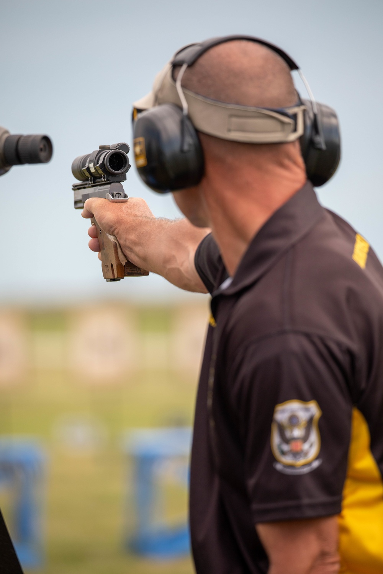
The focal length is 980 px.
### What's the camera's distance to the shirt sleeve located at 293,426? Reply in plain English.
The range from the camera to the shirt sleeve located at 293,426 is 0.973m.

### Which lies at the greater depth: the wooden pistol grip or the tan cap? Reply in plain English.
Of the wooden pistol grip and the tan cap, the one with the larger depth is the wooden pistol grip.

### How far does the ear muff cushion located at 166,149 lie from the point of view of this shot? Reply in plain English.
By my estimate, the ear muff cushion located at 166,149 is 1.072m from the camera.

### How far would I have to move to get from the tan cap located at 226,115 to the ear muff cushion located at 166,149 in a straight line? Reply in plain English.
In the real scene, the tan cap located at 226,115 and the ear muff cushion located at 166,149 are separated by 0.080m, point to point.

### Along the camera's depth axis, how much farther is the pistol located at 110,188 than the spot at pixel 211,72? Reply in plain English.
The depth gap between the spot at pixel 211,72 and the farther pistol located at 110,188 is 0.533m.

